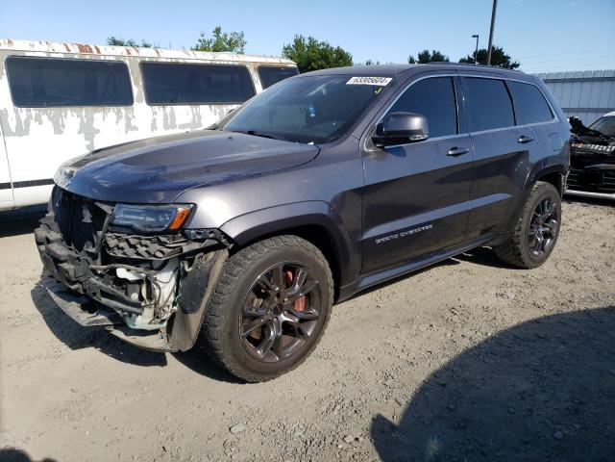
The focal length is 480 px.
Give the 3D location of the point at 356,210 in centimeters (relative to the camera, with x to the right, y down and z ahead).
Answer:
(31, -13, 305)

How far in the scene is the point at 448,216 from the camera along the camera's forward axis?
3.70 metres

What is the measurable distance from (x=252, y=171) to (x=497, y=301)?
100 inches

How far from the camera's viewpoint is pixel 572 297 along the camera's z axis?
13.6 feet

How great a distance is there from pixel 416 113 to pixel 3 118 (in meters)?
4.95

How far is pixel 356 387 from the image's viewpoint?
114 inches

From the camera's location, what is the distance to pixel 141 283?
255 cm

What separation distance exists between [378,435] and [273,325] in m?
0.84

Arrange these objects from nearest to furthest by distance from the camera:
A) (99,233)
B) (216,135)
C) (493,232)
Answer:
(99,233), (216,135), (493,232)

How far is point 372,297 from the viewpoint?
163 inches

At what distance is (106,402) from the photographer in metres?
2.75

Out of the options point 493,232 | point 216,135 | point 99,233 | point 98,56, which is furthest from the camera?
point 98,56

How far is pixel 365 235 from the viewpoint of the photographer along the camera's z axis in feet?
10.3

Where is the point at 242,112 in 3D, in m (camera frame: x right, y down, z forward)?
(-0.55, -1.01, 4.11)

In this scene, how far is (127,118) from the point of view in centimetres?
670

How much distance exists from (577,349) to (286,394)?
6.61 ft

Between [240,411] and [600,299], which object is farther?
[600,299]

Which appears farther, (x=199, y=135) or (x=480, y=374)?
(x=199, y=135)

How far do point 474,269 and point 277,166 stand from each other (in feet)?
9.47

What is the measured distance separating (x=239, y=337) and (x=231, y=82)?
6.00 metres

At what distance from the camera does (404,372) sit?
3033 mm

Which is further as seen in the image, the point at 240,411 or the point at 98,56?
the point at 98,56

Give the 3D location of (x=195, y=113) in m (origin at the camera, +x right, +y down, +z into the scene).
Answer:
(-1.71, -1.80, 7.37)
